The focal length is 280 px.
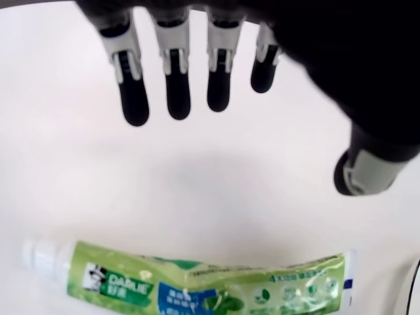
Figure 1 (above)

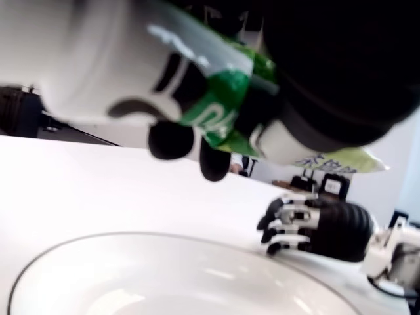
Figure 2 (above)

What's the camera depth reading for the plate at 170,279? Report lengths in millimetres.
Roughly 167 mm

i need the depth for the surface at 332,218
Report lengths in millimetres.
Roughly 223 mm

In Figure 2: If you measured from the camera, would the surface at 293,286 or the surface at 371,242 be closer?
The surface at 293,286

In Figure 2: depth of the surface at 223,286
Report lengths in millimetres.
Roughly 171 mm

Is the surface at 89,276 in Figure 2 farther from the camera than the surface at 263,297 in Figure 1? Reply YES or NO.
YES

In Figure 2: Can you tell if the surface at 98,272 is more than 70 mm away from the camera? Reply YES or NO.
YES

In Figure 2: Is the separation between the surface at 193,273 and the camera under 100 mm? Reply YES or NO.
NO

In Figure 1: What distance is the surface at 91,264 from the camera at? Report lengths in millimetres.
Roughly 94 mm

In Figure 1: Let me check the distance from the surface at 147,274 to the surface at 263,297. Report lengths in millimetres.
Roughly 50 mm

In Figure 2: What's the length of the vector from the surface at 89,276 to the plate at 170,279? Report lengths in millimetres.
Roughly 57 mm

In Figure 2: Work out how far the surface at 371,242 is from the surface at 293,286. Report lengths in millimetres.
Roughly 96 mm

